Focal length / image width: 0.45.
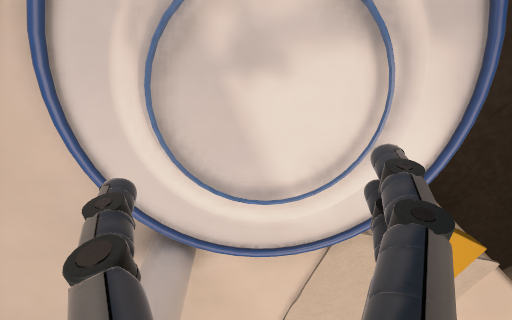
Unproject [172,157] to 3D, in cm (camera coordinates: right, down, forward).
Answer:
(-9.2, -0.3, 26.5)

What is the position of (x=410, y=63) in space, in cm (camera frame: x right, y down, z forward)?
(15.3, -9.5, 23.9)

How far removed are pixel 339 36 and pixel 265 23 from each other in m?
0.071

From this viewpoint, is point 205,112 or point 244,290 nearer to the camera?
point 205,112

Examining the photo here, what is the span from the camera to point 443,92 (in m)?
0.248

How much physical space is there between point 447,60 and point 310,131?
0.474 feet

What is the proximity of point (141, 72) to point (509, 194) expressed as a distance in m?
2.105

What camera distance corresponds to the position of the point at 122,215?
9.3cm

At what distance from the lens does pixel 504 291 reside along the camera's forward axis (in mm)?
456

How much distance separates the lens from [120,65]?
9.01 inches

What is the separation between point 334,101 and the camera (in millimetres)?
260

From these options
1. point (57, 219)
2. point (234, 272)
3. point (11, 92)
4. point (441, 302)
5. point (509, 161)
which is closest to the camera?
point (441, 302)

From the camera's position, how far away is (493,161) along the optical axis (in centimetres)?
136.1

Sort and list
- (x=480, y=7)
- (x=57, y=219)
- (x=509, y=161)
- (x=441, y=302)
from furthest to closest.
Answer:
(x=509, y=161) → (x=57, y=219) → (x=480, y=7) → (x=441, y=302)

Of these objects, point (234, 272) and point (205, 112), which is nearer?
point (205, 112)

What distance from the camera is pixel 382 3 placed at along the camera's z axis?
0.217 meters

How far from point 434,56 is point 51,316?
702 mm

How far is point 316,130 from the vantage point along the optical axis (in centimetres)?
27.6

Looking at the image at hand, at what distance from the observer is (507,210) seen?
1.549 meters

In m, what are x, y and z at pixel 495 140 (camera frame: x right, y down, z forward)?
(1.284, -0.105, 1.295)

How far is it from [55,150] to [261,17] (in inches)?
10.78

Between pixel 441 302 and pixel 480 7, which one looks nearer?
pixel 441 302

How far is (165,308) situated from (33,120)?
249mm
